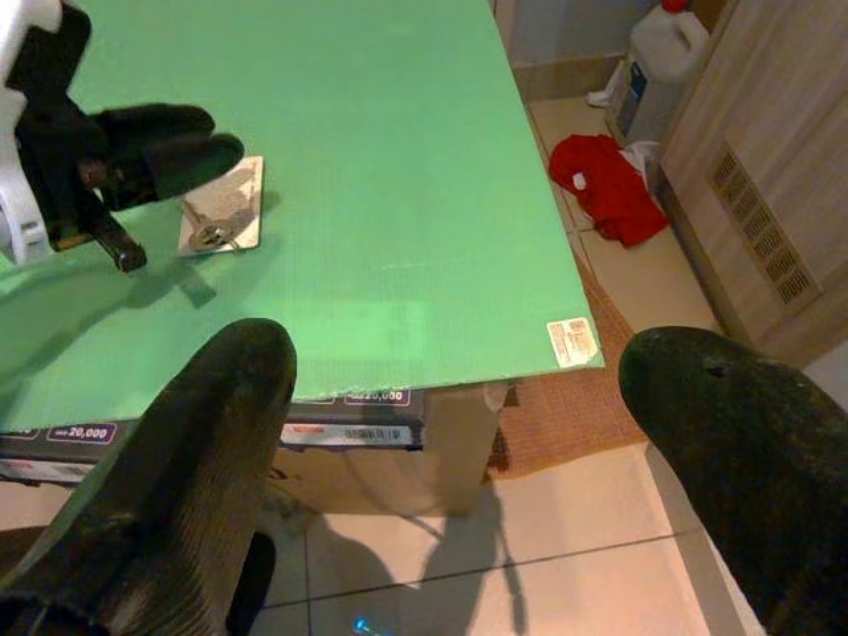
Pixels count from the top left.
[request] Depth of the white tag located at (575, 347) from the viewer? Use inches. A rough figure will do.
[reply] around 12 inches
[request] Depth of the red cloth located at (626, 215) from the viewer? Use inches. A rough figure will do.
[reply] around 38 inches
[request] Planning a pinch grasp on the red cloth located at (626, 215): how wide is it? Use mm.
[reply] around 118 millimeters
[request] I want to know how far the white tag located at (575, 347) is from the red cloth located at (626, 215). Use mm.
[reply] around 768 millimeters
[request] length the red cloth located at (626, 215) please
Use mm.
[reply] around 254 millimeters
